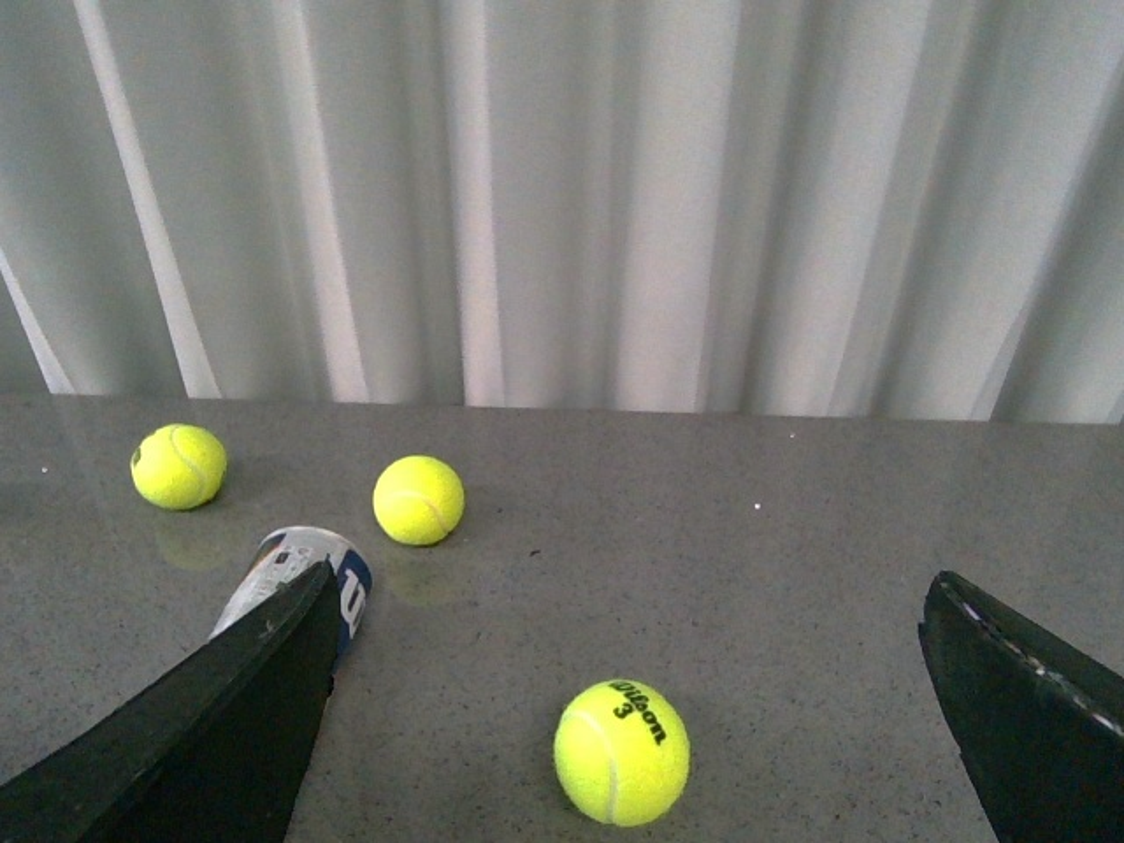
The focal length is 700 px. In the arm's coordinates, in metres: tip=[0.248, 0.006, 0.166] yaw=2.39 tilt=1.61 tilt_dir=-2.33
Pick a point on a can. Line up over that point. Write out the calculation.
Can: pixel (290, 552)
Going straight down, the gripper lands: below the image
Error right in the image ~ -0.175 m
Error up in the image ~ 0.258 m
Image right, in the arm's axes = (cos(yaw), sin(yaw)) = (cos(2.39), sin(2.39)) = (-0.731, 0.683)
Image up, in the arm's axes = (-sin(yaw), cos(yaw)) = (-0.683, -0.731)
Move = error right * image right + error up * image up = -0.175 * (-0.731, 0.683) + 0.258 * (-0.683, -0.731) = (-0.048, -0.308) m
Goal = tip + move = (0.248, 0.006) + (-0.048, -0.308) = (0.200, -0.302) m
Length of the move = sqrt((-0.048)**2 + (-0.308)**2) = 0.312 m
Lined up already (within 0.02 m)? 0.312 >= 0.02, so no
